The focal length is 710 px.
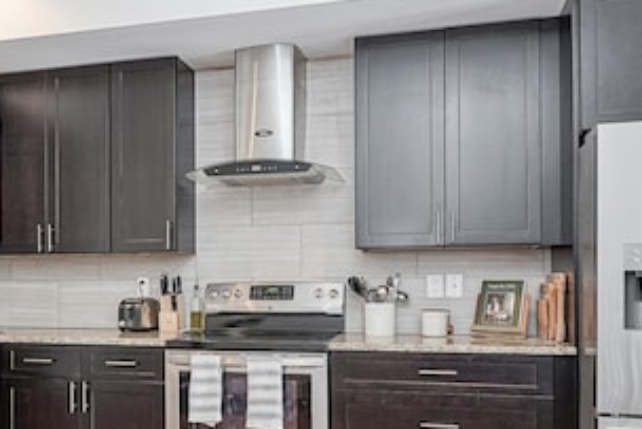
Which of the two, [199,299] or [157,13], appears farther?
[199,299]

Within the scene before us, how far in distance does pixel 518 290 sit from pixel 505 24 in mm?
1272

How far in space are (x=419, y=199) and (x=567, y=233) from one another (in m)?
0.68

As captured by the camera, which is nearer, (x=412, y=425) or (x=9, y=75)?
(x=412, y=425)

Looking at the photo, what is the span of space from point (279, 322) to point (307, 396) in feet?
2.03

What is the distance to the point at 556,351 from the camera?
3089mm

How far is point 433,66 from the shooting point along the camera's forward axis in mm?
3591

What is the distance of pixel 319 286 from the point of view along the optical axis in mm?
3777

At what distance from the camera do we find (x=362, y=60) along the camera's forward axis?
12.0 feet

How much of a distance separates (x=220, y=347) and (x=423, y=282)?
1160 mm

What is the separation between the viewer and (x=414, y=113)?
3.59 meters

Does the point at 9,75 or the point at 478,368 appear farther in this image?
the point at 9,75

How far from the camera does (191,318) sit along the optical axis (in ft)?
12.9

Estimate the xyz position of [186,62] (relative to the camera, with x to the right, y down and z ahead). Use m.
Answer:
(-0.75, -0.84, 3.95)

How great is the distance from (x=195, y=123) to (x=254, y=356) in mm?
1537

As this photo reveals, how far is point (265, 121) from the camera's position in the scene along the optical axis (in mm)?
3694

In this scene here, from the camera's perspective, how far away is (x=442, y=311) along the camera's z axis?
367 cm

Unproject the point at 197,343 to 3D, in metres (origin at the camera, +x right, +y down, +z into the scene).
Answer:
(-0.60, 0.63, 3.36)

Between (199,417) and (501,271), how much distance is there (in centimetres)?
170

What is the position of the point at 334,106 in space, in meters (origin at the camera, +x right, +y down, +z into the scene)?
(0.06, -0.58, 4.00)

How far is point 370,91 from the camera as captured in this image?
3637mm
